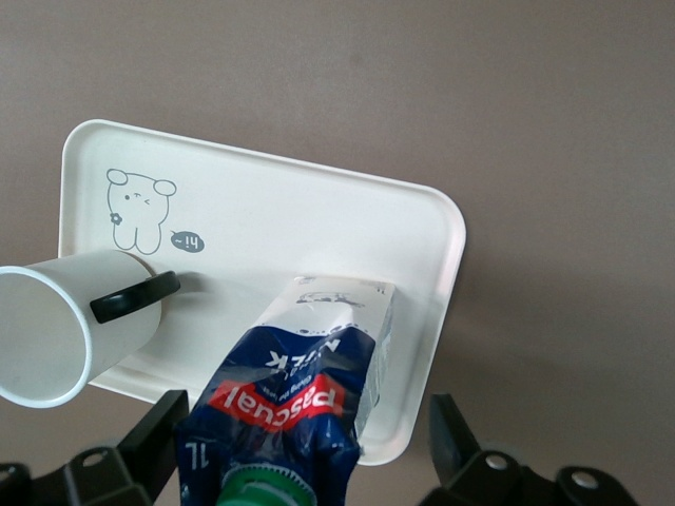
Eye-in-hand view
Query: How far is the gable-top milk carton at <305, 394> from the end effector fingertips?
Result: roughly 0.023 m
